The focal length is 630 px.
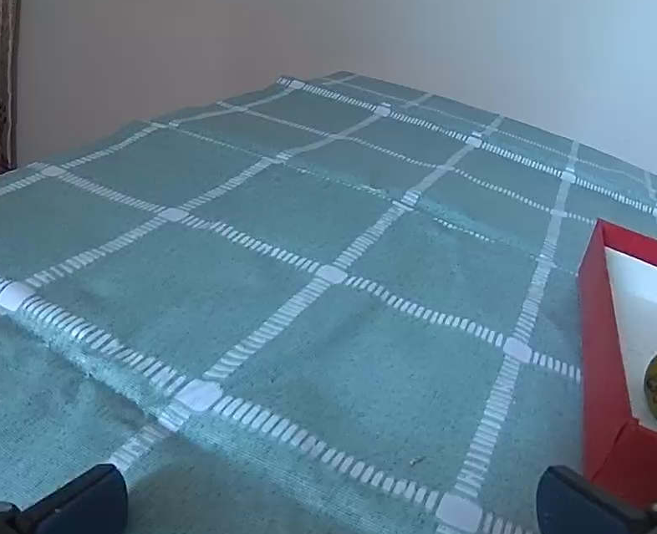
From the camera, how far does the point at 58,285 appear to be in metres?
0.233

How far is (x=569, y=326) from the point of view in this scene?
28.7cm

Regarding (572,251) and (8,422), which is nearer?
(8,422)

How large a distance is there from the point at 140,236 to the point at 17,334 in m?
0.092

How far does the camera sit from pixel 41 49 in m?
0.899

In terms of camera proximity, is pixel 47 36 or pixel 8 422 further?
pixel 47 36

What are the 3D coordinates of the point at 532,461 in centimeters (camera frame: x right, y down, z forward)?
(7.0, 6.6, 19.9)

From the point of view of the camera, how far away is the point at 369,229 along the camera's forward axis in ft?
1.092

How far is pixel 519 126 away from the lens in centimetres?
66.7

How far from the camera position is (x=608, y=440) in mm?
177

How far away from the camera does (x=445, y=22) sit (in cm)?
81.9

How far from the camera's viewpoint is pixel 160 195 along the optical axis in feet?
1.075

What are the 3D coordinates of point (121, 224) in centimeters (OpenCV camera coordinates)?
(-10.0, -2.2, 29.1)

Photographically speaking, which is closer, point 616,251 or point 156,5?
point 616,251

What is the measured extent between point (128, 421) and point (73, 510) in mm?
72

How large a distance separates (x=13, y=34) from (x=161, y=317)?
34.79 inches

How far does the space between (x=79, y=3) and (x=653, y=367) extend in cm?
94.1
